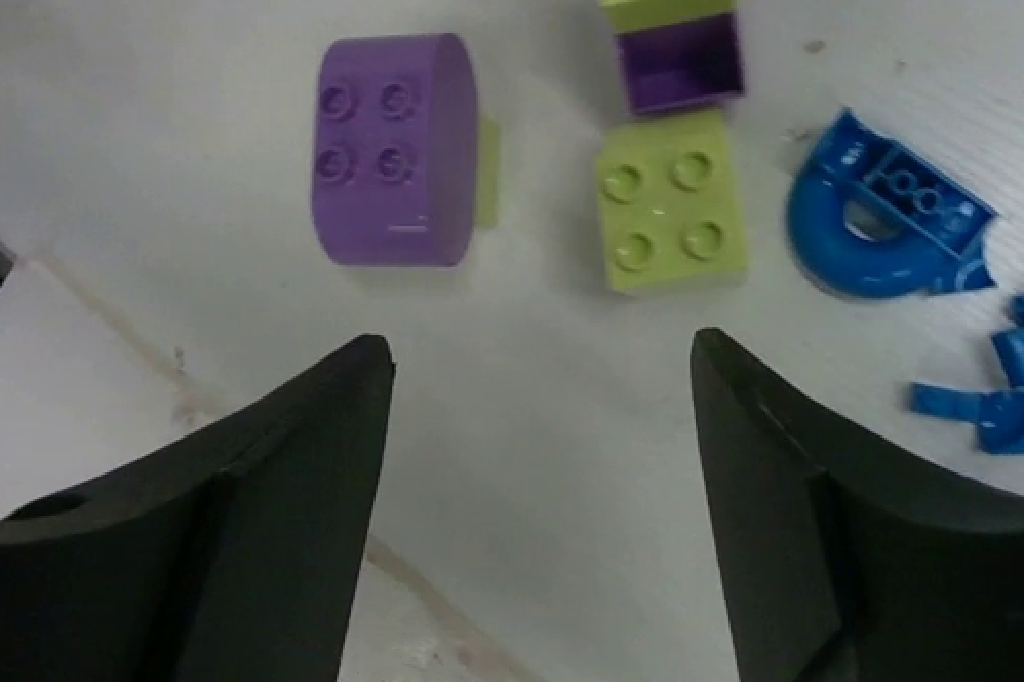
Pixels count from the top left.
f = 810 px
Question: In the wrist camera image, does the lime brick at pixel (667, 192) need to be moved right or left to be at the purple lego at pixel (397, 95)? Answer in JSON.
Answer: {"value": "left"}

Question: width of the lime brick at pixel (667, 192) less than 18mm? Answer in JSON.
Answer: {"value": false}

